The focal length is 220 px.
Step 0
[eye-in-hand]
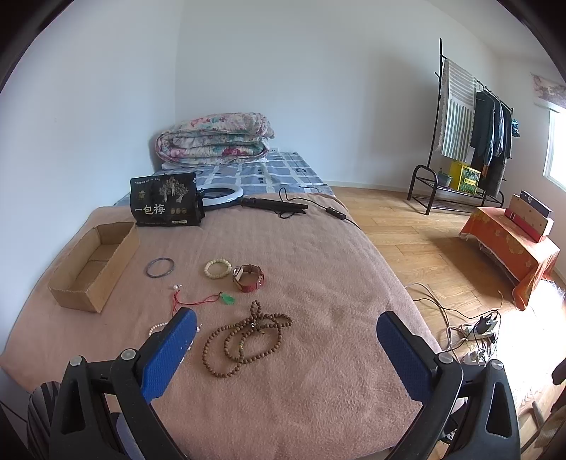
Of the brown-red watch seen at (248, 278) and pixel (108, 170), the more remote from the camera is pixel (108, 170).
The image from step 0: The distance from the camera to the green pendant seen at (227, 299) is 14.6 in.
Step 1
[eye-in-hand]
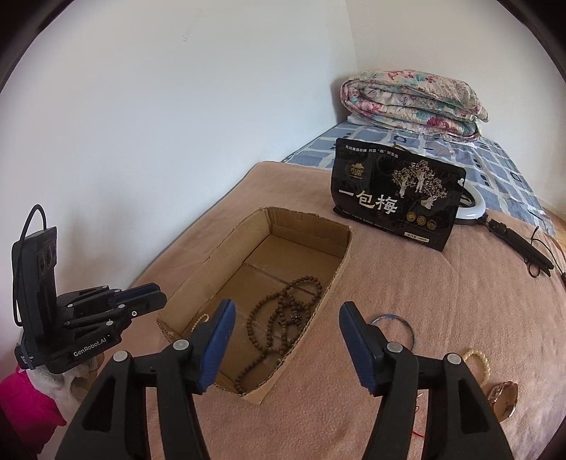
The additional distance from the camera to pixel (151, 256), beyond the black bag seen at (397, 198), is 3.9 in.
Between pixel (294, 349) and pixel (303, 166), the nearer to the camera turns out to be pixel (294, 349).
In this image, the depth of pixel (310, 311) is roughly 11.1 in.
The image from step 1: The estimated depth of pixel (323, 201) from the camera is 18.4 in.
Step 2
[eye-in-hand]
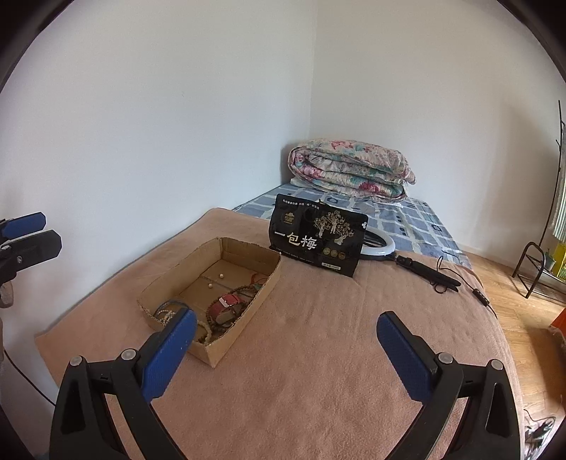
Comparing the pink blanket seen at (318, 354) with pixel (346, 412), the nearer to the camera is pixel (346, 412).
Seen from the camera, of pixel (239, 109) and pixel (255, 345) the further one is pixel (239, 109).
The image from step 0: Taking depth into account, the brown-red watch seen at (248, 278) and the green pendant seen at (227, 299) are 2.6 in apart.
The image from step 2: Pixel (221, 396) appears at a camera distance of 9.4 in.
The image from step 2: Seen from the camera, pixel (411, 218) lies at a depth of 40.0 in.
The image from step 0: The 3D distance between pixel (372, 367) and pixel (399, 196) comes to 79.8 in.
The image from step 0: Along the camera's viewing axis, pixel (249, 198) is 27.5 in out.
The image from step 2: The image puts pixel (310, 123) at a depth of 59.3 in.
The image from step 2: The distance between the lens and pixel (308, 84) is 49.7 in.
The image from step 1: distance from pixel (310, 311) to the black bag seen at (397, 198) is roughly 9.2 in
